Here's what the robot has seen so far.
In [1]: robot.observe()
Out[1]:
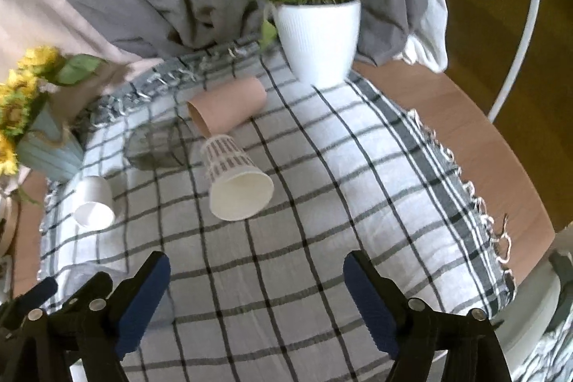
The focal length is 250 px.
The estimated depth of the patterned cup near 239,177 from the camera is 251 mm.
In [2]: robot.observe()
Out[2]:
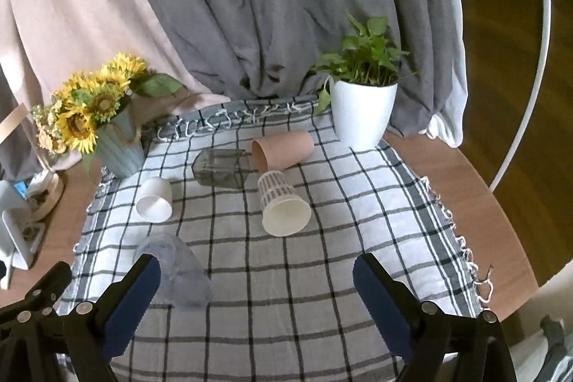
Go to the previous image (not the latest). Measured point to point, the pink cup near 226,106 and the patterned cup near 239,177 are 129 mm apart.
